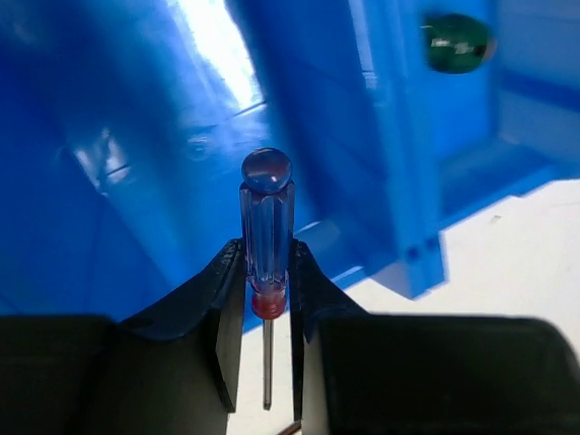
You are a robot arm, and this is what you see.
distance from fingertips to the stubby screwdriver? 42 millimetres.
